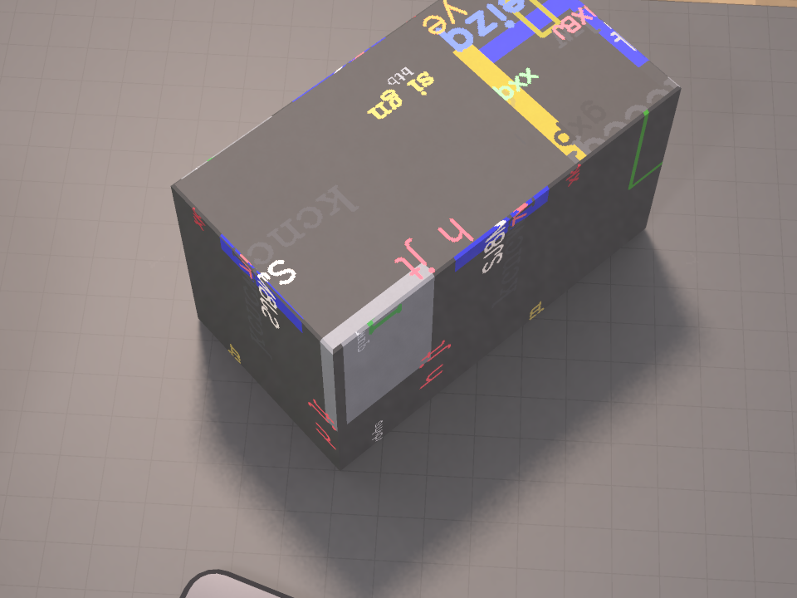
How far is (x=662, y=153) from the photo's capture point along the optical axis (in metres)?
0.491

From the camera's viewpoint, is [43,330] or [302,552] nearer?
[302,552]

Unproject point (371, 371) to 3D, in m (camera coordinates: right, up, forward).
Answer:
(-0.007, -0.019, 0.450)

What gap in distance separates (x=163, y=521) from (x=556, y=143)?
15.4 cm

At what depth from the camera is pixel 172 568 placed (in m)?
0.474

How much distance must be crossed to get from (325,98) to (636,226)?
11.5 cm

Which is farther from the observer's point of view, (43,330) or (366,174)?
(43,330)

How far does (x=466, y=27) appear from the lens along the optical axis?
473 mm

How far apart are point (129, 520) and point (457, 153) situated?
14.0cm

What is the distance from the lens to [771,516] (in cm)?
48.3

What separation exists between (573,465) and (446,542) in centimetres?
4.4

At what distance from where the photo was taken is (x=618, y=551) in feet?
1.567

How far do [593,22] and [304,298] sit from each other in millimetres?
118

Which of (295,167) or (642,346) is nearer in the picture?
(295,167)

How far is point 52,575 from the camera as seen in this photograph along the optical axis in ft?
1.552

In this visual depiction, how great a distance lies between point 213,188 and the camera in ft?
1.465

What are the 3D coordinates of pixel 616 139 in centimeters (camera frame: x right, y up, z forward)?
(5.9, 4.3, 45.7)

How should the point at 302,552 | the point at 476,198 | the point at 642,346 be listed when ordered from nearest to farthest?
the point at 476,198 < the point at 302,552 < the point at 642,346

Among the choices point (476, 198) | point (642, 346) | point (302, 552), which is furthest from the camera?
point (642, 346)

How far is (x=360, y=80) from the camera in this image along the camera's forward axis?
1.522 ft

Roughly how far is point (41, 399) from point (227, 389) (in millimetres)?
55

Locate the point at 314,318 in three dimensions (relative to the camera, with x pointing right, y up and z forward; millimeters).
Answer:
(-21, -5, 428)

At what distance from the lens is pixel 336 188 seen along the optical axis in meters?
0.447
